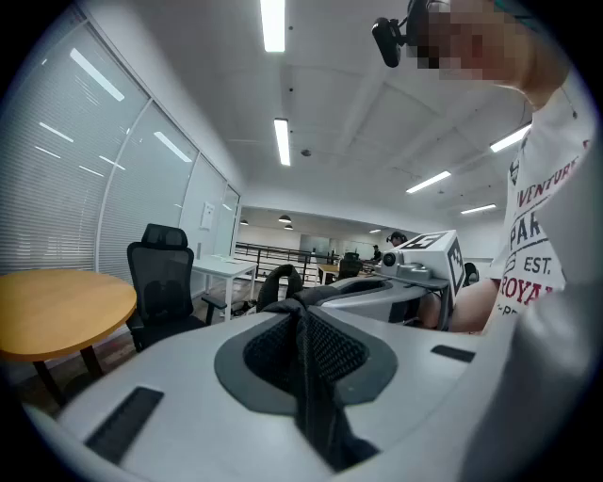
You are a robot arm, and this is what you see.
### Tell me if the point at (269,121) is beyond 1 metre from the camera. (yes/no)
yes

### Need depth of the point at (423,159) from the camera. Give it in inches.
That's 99 inches.

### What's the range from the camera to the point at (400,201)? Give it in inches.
Around 150 inches.

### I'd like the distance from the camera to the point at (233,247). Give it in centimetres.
Approximately 351 centimetres.

